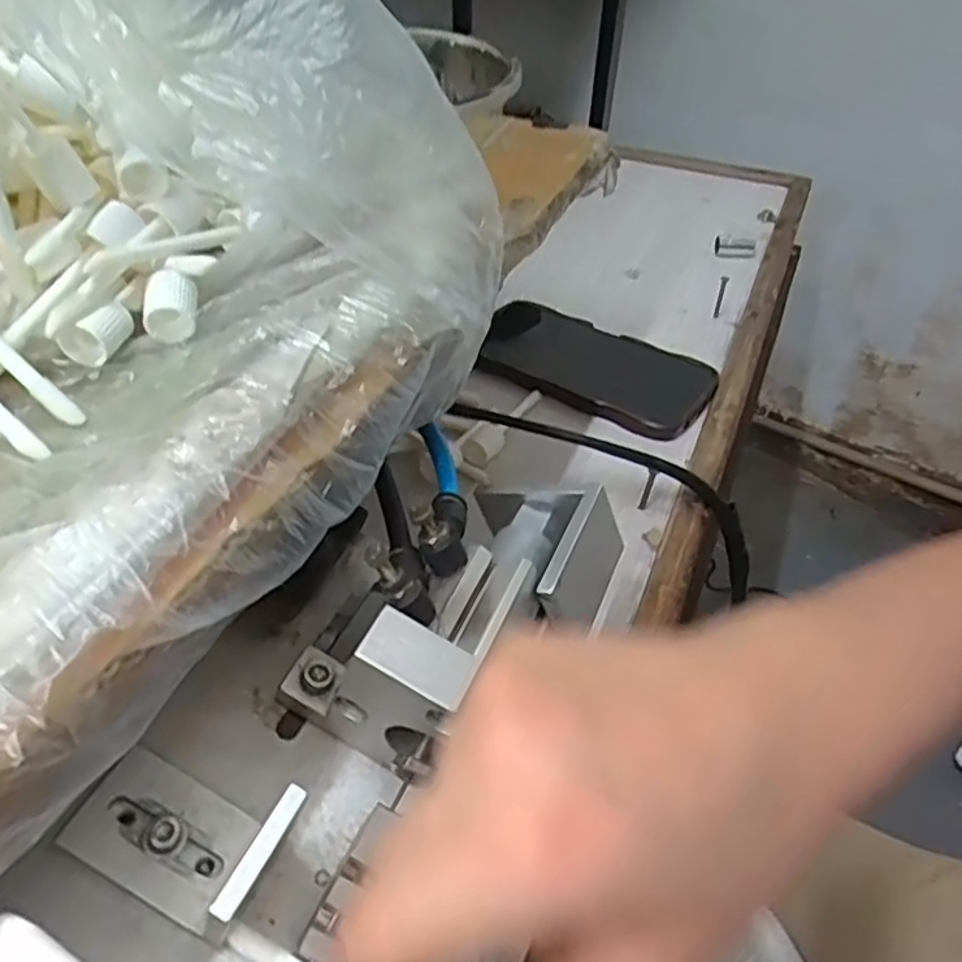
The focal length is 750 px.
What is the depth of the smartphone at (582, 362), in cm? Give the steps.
Edges: (488, 331), (704, 409)
True size across the line of sight ≈ 15.9 cm
Apparent size = √((704 - 488)² + (409 - 331)²) = 230 px
Depth = focal length × true size / apparent size = 750 × 15.9 / 230 = 51.8 cm
